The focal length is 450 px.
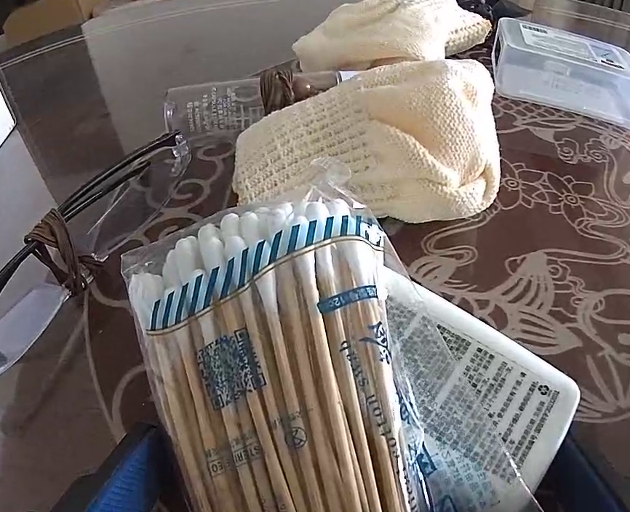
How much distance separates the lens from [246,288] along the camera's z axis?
10.2 cm

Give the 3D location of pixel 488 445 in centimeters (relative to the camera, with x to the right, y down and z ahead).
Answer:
(3.9, 4.3, 9.0)

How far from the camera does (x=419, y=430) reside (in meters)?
0.09

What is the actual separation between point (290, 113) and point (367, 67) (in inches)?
2.64

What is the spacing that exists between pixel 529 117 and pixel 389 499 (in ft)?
0.67

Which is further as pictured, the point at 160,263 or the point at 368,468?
the point at 160,263

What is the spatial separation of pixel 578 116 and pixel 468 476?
0.21 metres

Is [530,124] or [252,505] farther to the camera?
[530,124]

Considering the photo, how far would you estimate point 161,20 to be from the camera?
357 millimetres

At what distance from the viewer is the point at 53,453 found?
0.11 meters

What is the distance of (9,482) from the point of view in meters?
0.10

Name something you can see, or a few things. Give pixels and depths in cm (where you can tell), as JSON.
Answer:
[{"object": "small glass bottle", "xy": [236, 103]}, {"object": "white printed pack", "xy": [483, 394], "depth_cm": 9.9}]

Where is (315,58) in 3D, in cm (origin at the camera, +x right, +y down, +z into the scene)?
(-0.1, -9.8, 20.7)

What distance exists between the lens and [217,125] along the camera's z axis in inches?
7.10

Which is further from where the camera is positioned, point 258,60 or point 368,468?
point 258,60

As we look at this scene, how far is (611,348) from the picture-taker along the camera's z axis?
121 millimetres

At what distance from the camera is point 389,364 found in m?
0.09

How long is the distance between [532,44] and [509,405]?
200mm
